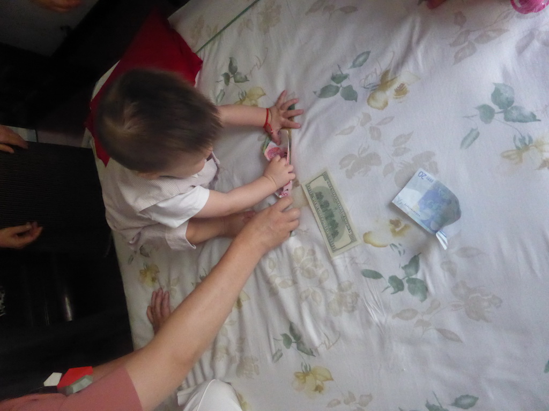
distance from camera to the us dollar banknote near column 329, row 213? 81.3 cm
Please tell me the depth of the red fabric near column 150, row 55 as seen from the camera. 98.1 cm
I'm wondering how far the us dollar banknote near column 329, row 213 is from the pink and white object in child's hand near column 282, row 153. 16.5 cm
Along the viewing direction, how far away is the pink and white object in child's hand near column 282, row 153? 89.3 cm
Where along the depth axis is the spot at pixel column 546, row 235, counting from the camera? 63.3 cm
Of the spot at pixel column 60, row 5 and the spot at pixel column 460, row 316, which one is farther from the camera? The spot at pixel column 60, row 5
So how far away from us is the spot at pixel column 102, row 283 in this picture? 128.5 cm
